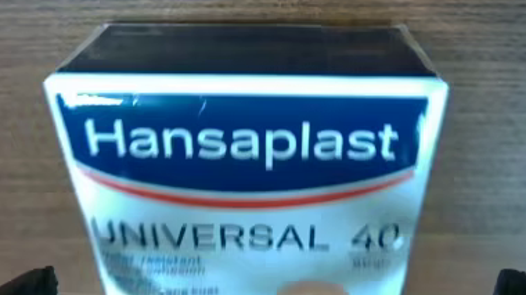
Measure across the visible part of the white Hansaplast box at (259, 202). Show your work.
Real span ≈ 7.8 cm
Edges: (79, 202), (421, 202)
Span in the image = 421 - 79 = 342 px
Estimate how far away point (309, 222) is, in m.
0.102
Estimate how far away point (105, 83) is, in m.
0.087
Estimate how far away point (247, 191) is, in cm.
9.8
